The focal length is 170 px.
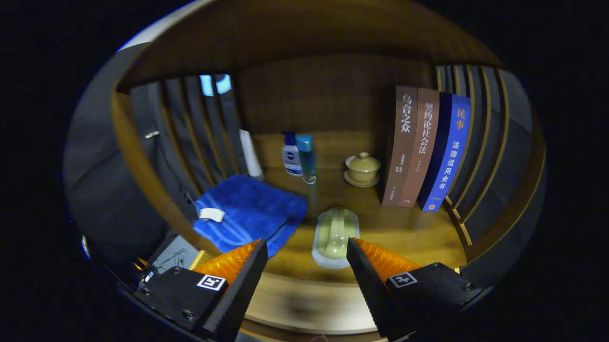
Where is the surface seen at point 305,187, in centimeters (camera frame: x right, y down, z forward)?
(0.2, 4.8, 41.5)

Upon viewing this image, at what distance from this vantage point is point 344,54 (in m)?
0.29

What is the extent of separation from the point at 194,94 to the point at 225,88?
0.411 ft

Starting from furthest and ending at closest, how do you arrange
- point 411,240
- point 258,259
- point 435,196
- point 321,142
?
point 321,142
point 435,196
point 411,240
point 258,259

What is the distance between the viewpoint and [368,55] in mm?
280

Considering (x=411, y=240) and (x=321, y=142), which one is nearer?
(x=411, y=240)

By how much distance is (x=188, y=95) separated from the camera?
0.807 ft

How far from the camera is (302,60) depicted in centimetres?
32.4

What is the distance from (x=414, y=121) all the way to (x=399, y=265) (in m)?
0.23

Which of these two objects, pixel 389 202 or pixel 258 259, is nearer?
pixel 258 259

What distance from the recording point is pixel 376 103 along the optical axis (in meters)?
0.35

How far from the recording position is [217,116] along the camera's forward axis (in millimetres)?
346

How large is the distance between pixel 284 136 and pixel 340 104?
7.19 inches

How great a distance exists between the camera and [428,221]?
0.26 metres

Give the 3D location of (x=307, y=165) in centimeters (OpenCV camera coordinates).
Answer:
(0.8, -1.5, 40.0)

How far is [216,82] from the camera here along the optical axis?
0.32 meters

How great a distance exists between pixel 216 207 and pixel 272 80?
37.0 centimetres

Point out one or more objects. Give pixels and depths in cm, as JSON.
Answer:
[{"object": "wooden countertop", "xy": [415, 231], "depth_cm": 24.5}, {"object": "folded blue towel", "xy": [249, 212], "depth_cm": 26.6}, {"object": "saucer", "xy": [361, 185], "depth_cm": 37.9}, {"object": "white-and-blue bottle", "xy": [292, 160], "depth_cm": 43.9}]
